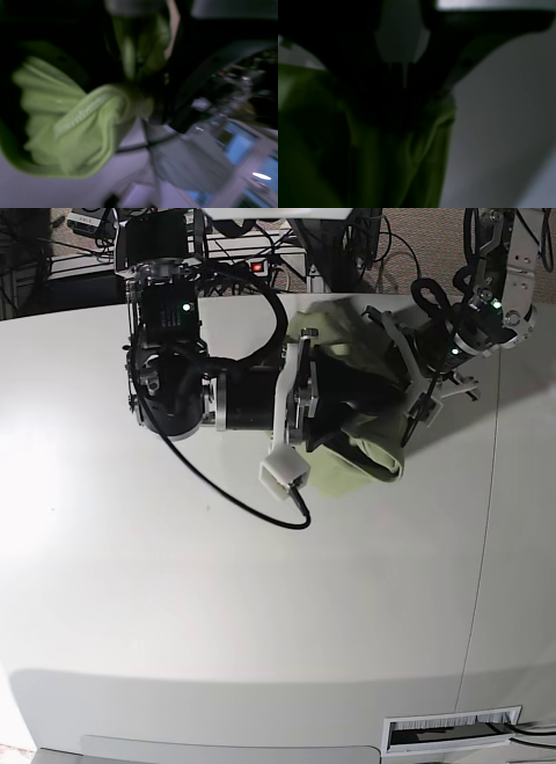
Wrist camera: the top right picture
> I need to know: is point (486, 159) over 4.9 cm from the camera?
Yes
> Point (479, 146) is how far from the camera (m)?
0.115 m
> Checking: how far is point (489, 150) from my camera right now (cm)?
11.5 cm
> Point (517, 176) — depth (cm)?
11.5 cm
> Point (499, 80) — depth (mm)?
112 mm
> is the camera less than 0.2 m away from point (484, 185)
Yes
